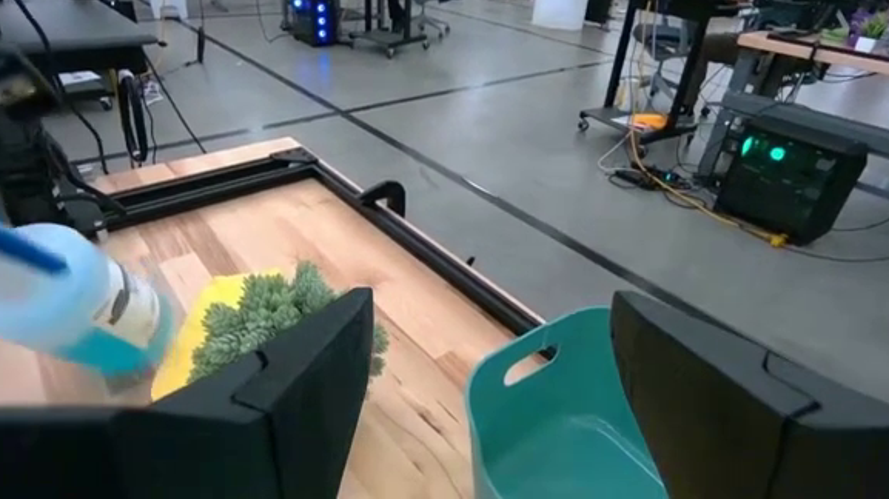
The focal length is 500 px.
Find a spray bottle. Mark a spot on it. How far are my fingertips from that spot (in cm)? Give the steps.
Where the fingertips would meet: pixel (495, 309), depth ~ 10.9 cm
Spray bottle: pixel (48, 296), depth ~ 35.3 cm
Forward = object depth - fingertip depth = 35.3 - 10.9 = 24.4 cm
Right of the fingertips ~ -29.3 cm
Down from the fingertips ~ 3.3 cm
Straight-line distance = sqrt(forward**2 + right**2 + down**2) = sqrt(24.4**2 + (-29.3)**2 + 3.3**2) = 38.3 cm
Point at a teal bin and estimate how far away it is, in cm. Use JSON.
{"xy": [558, 444], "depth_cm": 44.0}
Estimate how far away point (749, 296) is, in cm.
208.7
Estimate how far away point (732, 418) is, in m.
0.07
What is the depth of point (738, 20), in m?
2.85
